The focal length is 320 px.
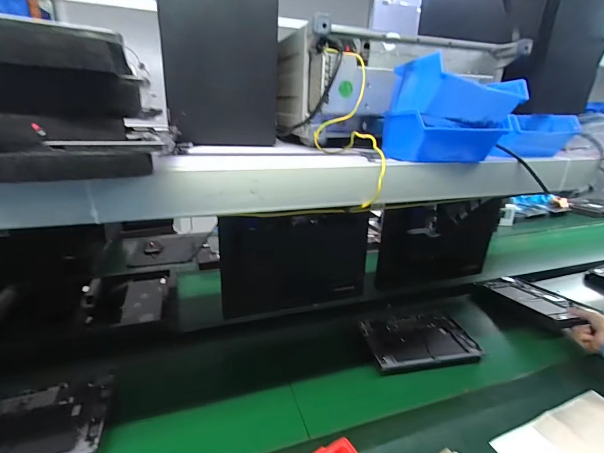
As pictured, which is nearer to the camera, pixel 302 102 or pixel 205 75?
pixel 205 75

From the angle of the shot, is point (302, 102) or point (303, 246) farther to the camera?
point (303, 246)

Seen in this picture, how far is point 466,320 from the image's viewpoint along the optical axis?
0.845 metres

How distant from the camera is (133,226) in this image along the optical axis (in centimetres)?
146.6

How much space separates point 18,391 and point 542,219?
2021mm

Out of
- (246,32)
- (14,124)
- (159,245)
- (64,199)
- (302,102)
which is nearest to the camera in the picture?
(14,124)

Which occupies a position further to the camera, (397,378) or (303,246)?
(303,246)

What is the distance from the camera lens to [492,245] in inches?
58.57

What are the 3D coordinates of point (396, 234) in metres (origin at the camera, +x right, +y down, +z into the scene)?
(0.241, 0.022, 0.827)

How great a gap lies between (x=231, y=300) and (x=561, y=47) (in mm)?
838

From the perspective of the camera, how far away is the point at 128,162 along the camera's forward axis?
27.6cm

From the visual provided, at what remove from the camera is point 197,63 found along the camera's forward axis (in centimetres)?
48.3

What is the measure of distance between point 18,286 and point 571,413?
1.298m

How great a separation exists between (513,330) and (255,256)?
720 mm

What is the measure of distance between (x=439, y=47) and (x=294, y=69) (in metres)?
0.264

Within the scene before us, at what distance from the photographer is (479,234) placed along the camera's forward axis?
0.905 m

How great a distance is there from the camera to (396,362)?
67.4cm

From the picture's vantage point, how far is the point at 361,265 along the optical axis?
0.827 metres

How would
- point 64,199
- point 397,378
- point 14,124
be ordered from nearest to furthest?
point 14,124
point 64,199
point 397,378

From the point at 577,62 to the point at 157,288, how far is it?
1.093 metres

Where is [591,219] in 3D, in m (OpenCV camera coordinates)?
(1.187, -0.028, 1.329)

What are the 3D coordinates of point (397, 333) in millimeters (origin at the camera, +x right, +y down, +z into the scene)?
(225, 252, 760)

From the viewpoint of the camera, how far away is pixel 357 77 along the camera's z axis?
1.647 feet
